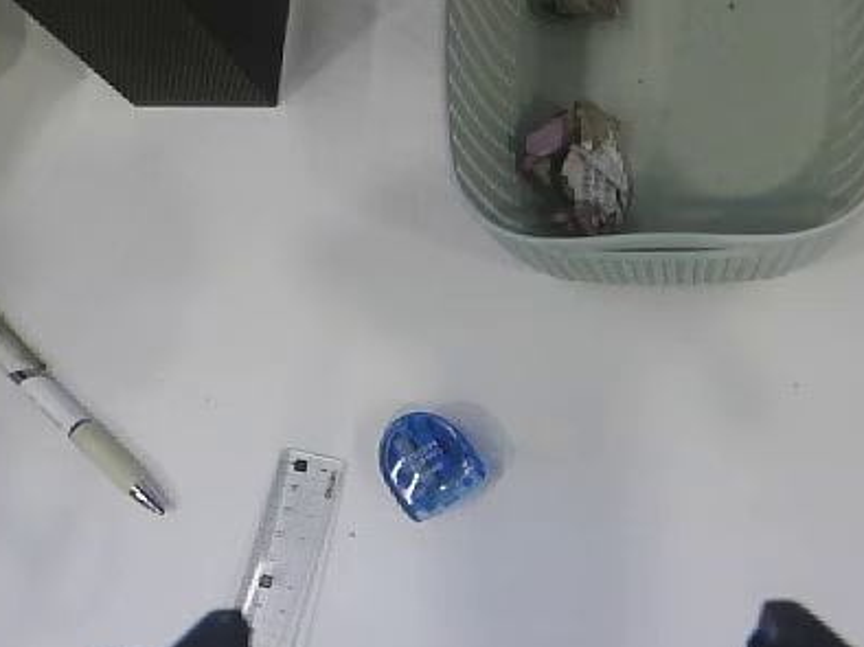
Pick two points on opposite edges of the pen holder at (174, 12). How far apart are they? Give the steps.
True span ≈ 11.0 cm
Opposite edges: (31, 15), (288, 15)
Span in the image = 288 - 31 = 257 px
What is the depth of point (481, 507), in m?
0.438
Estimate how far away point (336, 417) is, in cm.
45.6
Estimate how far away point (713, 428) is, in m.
0.427
